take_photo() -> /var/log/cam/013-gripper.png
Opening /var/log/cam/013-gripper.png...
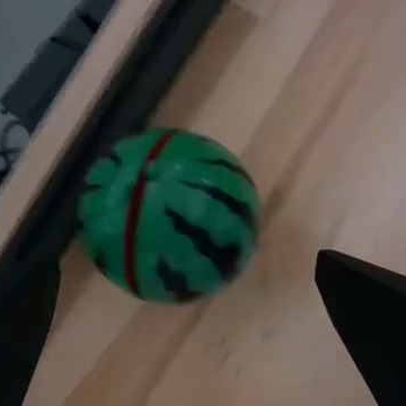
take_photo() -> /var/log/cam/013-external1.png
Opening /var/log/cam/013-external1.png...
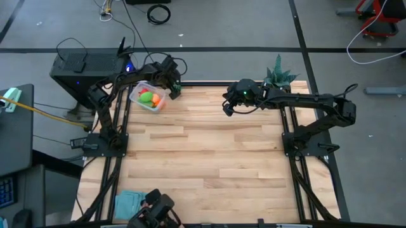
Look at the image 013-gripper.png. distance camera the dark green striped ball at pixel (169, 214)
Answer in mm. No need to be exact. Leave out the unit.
101
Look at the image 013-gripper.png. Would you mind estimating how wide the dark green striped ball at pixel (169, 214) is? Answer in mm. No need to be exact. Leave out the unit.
56
